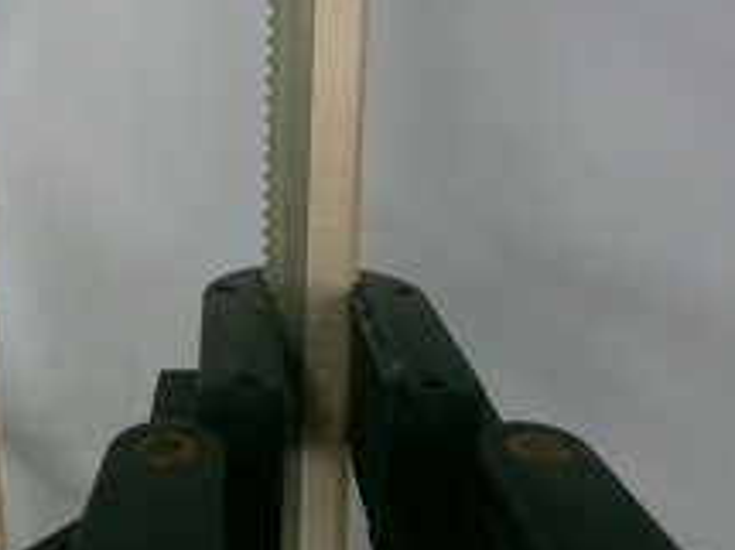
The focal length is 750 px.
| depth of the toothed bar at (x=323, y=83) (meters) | 0.081 |
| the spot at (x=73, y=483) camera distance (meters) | 0.149 |
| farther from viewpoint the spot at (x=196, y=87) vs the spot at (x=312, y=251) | spot at (x=196, y=87) |
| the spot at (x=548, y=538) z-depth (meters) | 0.060 |
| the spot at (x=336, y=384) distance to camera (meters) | 0.088 |
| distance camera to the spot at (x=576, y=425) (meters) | 0.140 |
